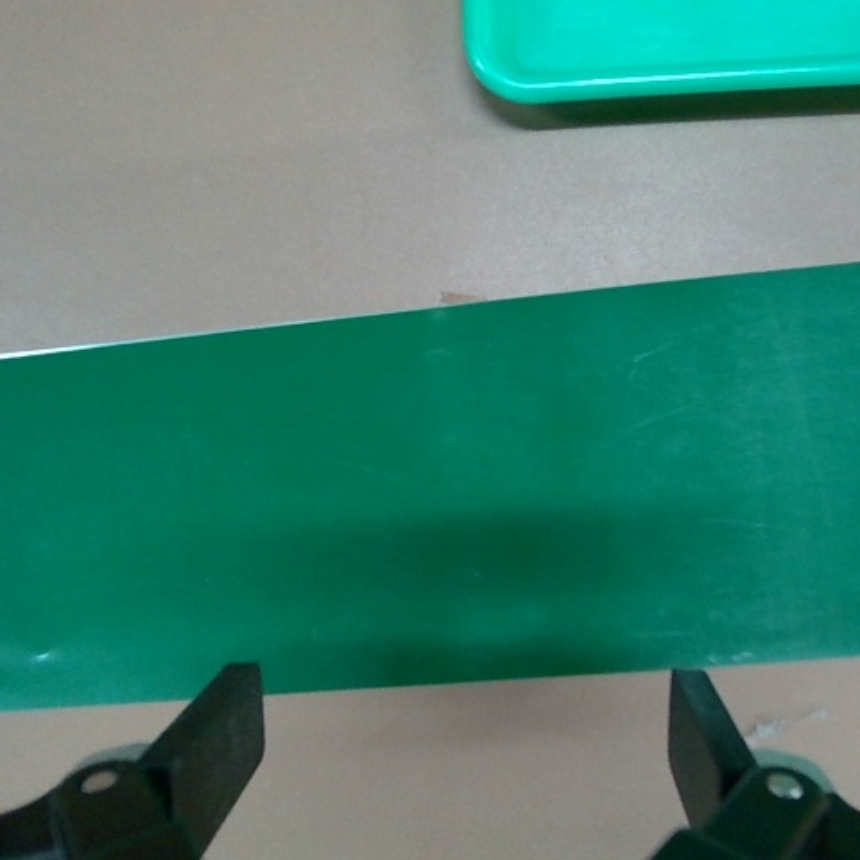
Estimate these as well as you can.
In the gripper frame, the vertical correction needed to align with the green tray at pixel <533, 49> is 9 in up.
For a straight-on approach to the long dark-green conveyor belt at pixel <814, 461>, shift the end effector 5 in to the right and 1 in up.
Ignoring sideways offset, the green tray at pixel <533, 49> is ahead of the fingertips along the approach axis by 7 in.
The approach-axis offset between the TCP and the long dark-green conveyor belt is 4 in.
